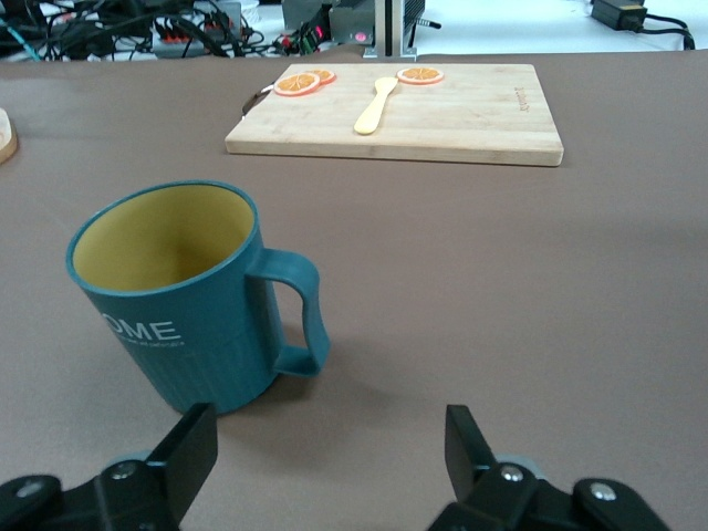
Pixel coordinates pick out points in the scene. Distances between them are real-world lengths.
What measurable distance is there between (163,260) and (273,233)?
117 mm

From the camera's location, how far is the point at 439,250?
1.038ft

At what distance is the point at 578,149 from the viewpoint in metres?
0.417

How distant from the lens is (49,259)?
334 millimetres

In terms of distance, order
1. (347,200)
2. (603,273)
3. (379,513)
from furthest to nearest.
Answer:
(347,200)
(603,273)
(379,513)

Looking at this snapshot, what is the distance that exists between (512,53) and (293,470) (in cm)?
66.2

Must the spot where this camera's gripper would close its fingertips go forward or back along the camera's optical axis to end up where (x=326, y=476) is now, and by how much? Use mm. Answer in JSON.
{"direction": "forward", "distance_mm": 36}

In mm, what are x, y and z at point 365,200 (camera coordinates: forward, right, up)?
(369, 7, 60)

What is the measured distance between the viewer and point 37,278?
0.318 m

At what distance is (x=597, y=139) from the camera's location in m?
0.430

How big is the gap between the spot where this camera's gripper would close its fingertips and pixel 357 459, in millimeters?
51

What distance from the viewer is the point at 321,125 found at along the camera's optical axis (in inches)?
17.65

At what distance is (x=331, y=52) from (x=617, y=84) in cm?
41.4

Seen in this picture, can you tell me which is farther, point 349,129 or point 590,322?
point 349,129

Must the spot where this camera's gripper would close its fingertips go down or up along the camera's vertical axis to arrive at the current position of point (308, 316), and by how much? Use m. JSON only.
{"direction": "up", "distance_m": 0.041}

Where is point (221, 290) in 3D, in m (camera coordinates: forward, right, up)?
(0.174, -0.055, -0.008)

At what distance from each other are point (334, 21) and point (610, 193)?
1.863ft

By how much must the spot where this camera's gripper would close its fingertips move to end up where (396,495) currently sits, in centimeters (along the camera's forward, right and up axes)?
(2.8, 2.8, -3.9)

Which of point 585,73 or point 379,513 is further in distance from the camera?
point 585,73

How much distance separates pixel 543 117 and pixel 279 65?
411 millimetres

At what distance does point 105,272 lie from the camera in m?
0.202

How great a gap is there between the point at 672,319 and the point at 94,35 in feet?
3.160

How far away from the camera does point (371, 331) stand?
0.263 m

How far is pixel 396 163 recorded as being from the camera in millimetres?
415

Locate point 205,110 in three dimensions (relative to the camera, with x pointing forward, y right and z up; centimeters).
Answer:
(54.3, -19.4, 20.4)

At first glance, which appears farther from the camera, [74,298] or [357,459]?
[74,298]

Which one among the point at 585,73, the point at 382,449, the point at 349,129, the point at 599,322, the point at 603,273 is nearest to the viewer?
the point at 382,449
